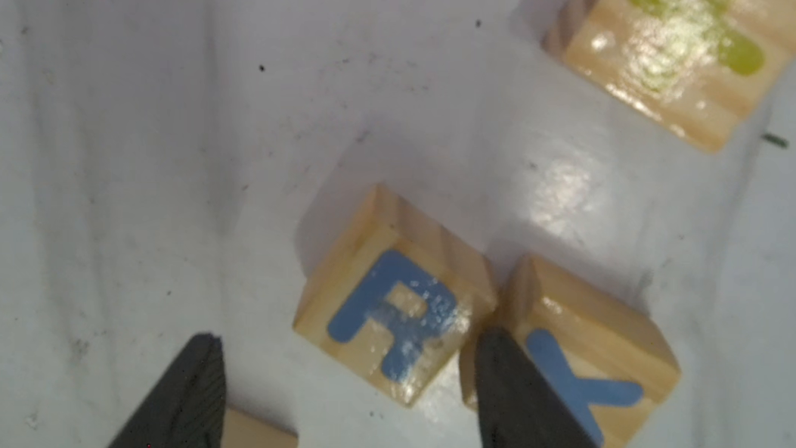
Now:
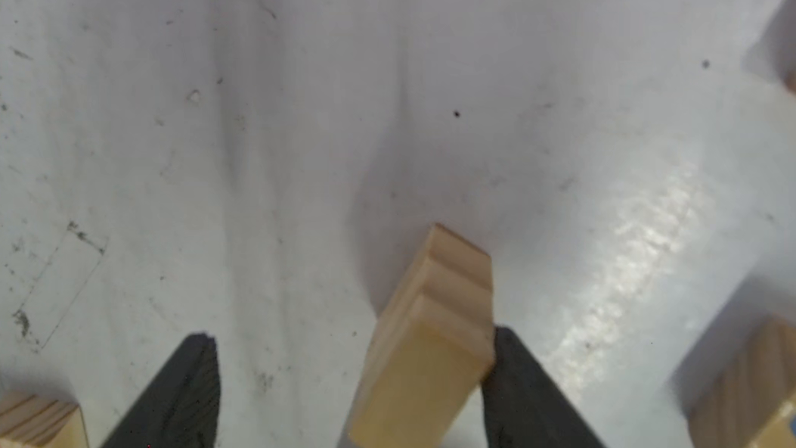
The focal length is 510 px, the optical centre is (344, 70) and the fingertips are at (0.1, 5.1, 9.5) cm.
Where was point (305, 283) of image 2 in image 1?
[119, 243]
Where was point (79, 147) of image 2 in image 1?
out of view
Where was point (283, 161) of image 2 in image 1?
[93, 116]
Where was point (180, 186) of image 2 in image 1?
out of view
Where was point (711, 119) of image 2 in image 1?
[484, 77]
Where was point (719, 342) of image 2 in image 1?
[490, 280]
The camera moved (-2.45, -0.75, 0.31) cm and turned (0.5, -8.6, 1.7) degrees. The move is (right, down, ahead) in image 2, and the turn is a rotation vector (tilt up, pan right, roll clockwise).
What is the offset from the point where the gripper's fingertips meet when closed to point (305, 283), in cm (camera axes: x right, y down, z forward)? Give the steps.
Match in image 1: (119, 243)
Lens distortion: small
Without the rotation = (119, 243) rotated by (-0.5, 8.6, -1.7) degrees = (210, 244)
Disparity in x = 210 - 305 = -95 px
Pixels from centre = 210 - 344 = -134 px
Depth = (focal length * move right - pixels from centre * move ahead) / disparity = (510 * (-2.45) - (-134) * 0.31) / (-95) = (-1249.5 - (-41.54)) / (-95) = -1207.96 / (-95) = 12.7 cm
Right of the camera ~ -1.0 cm
Down from the camera ~ 4.9 cm
Offset = (right, down, depth) - fingertips = (-1.0, 4.9, 12.7) - (0.1, 5.1, 9.5) = (-1.1, -0.2, 3.2) cm
Between the fingers? no
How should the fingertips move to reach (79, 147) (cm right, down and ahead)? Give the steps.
Match in image 1: out of view, so can't triangulate
Estimated depth ~ 13.6 cm
Right of the camera ~ -7.1 cm
Down from the camera ~ 1.9 cm
Offset = (right, down, depth) - fingertips = (-7.1, 1.9, 13.6) - (0.1, 5.1, 9.5) = (-7.2, -3.2, 4.1) cm
Between the fingers? no
